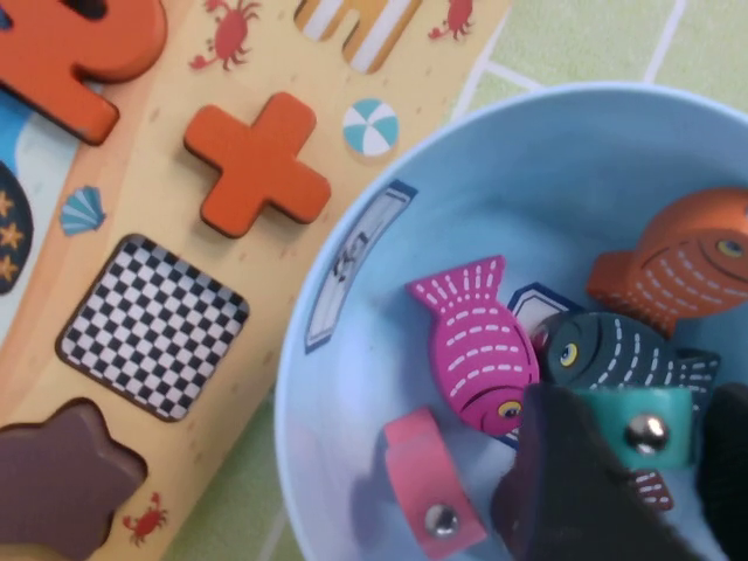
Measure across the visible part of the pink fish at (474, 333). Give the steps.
Actual size ≈ 3.8 cm
Endpoints: (453, 269), (507, 432)
Apparent size = √((507 − 453)² + (432 − 269)²) = 172 px
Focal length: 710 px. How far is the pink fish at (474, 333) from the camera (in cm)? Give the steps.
Depth = focal length × actual size ÷ apparent size = 710 × 3.8 ÷ 172 = 15.7 cm
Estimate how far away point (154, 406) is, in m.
0.17
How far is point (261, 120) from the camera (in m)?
0.16
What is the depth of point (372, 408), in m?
0.16
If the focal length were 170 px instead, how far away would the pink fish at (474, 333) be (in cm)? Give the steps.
Depth = focal length × actual size ÷ apparent size = 170 × 3.8 ÷ 172 = 3.8 cm
